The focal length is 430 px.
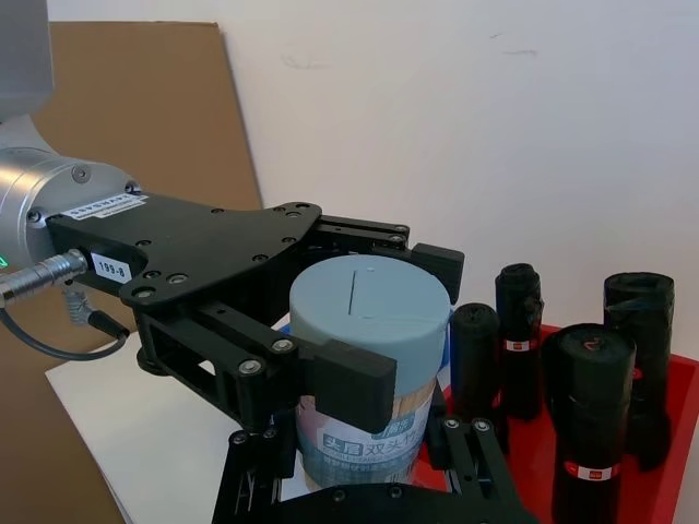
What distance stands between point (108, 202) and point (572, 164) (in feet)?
1.525

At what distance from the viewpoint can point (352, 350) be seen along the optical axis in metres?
0.096

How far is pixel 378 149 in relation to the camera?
2.165 feet

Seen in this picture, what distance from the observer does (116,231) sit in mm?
153

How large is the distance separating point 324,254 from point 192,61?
758 millimetres

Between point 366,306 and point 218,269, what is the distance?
47 millimetres

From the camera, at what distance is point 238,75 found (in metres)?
0.826

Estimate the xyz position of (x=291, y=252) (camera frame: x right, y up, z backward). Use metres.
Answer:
(-0.019, 0.003, -0.146)

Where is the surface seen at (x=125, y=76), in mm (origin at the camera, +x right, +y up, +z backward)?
(-369, 308, -708)

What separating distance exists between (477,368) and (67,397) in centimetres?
58.9

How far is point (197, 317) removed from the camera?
0.375ft

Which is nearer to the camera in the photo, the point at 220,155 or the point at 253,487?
the point at 253,487

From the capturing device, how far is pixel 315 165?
0.773 m

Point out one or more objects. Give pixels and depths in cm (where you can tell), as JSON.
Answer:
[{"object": "jar", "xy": [371, 317], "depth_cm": 10.8}, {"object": "black rolls", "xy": [595, 419], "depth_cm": 26.9}, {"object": "red bin", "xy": [685, 431]}]

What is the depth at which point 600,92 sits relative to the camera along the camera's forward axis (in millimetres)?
432

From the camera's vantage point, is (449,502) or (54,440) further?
(54,440)

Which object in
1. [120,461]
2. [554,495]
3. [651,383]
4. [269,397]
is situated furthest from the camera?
[120,461]

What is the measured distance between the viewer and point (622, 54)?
40.9cm
